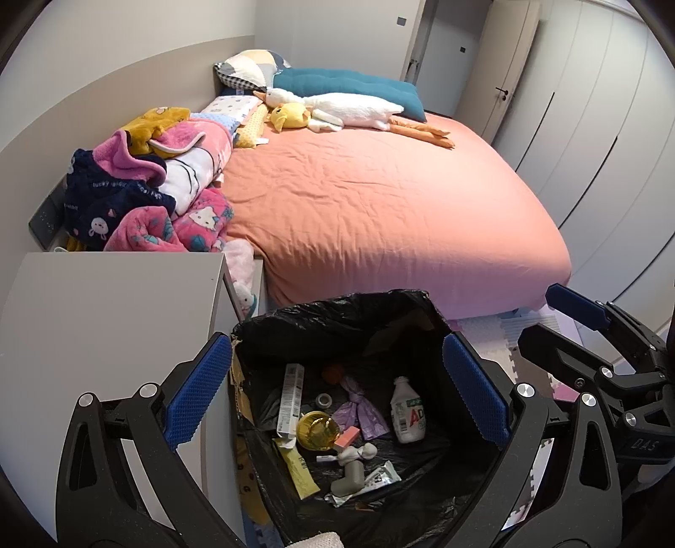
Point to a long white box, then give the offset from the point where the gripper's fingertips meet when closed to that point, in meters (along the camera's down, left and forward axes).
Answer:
[291,392], offset (0.192, 0.086, 0.300)

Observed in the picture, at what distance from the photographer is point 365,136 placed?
1189 mm

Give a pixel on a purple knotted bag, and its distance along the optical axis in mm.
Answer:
[358,406], 460 mm

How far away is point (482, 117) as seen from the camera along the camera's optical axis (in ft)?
6.656

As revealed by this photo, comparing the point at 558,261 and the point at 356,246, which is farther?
the point at 558,261

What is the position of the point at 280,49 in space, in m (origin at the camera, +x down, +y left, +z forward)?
(-2.074, 0.554, 1.761)

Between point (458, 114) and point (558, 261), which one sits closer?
point (558, 261)

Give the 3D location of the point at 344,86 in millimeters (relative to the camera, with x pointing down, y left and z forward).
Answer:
(-1124, -32, 1328)

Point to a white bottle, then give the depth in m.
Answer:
(406, 415), 0.429 m

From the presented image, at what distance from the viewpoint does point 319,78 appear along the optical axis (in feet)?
4.441

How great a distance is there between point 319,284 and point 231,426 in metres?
0.544

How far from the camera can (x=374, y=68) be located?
6.631 ft

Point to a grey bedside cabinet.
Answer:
(105,312)

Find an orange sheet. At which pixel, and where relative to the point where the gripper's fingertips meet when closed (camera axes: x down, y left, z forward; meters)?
(379, 202), offset (-0.259, -0.140, 0.742)

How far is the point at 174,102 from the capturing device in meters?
0.772

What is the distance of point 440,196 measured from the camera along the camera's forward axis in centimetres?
95.5

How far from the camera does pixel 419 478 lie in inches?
13.72

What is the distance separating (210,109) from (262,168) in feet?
1.943

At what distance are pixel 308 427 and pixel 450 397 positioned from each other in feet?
0.831

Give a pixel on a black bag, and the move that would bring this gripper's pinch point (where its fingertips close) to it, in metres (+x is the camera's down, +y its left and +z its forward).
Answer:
(337, 312), offset (0.032, 0.001, 0.257)

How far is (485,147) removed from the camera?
1.450m

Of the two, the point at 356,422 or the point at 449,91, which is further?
the point at 449,91

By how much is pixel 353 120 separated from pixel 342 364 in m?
1.208
